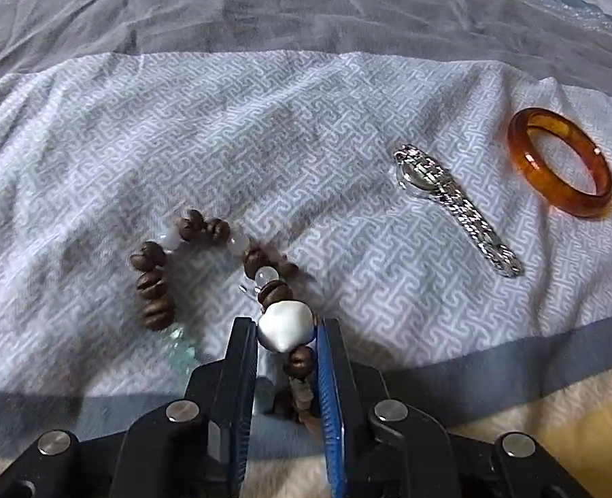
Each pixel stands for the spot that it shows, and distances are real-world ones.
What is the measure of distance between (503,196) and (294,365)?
0.432ft

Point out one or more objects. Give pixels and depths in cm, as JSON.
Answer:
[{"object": "bed cover", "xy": [208, 66], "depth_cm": 20.2}]

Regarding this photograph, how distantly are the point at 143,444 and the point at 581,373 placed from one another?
16.2cm

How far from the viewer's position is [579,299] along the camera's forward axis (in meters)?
0.16

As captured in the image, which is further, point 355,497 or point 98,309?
point 98,309

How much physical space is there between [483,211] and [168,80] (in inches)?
6.47

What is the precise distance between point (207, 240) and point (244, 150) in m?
0.05

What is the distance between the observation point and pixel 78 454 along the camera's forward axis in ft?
0.22

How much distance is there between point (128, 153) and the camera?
16.1cm

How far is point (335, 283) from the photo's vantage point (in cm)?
14.6

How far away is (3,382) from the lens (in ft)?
0.35

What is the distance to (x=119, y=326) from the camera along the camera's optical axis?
126mm

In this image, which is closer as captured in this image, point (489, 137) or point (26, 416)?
point (26, 416)

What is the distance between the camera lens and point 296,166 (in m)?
0.17

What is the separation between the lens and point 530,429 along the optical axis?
0.404 ft

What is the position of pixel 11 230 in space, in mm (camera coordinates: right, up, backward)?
(-114, 5, -134)

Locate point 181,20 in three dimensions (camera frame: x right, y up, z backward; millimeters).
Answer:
(-77, 142, -225)

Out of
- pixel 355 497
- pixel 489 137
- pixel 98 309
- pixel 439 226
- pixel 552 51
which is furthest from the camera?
pixel 552 51
